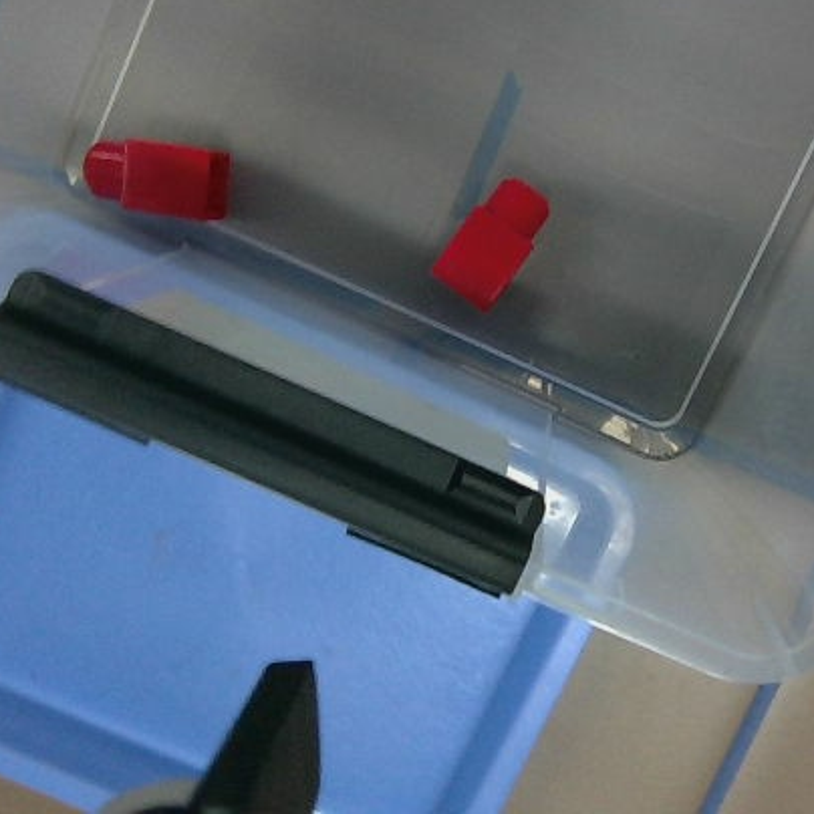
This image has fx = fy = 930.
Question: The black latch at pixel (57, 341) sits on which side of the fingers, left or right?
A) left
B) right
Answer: A) left

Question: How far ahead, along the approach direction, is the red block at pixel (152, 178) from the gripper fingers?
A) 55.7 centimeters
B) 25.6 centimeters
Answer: B) 25.6 centimeters

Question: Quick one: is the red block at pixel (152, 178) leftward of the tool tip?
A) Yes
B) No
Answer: A) Yes

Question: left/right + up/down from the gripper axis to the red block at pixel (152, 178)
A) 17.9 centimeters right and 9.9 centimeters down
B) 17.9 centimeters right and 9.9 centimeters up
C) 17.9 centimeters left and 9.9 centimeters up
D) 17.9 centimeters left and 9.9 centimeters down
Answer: C) 17.9 centimeters left and 9.9 centimeters up

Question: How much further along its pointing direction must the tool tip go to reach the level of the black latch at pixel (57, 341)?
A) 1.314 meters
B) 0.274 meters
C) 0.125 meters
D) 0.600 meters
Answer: C) 0.125 meters

